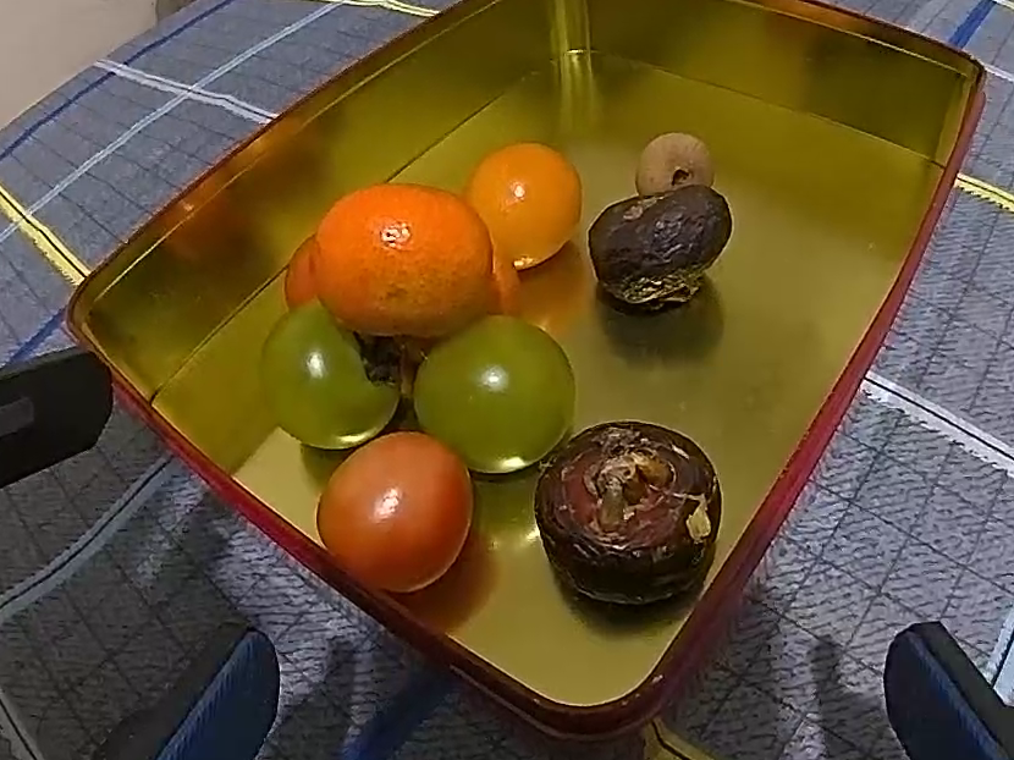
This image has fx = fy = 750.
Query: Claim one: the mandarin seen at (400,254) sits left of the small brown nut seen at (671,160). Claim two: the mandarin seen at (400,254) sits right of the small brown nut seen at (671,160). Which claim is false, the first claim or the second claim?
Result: The second claim.
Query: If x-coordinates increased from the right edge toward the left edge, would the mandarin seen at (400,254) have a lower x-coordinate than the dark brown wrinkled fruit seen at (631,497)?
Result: No.
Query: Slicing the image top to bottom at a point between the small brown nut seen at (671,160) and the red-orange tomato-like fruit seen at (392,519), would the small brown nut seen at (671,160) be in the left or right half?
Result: Right.
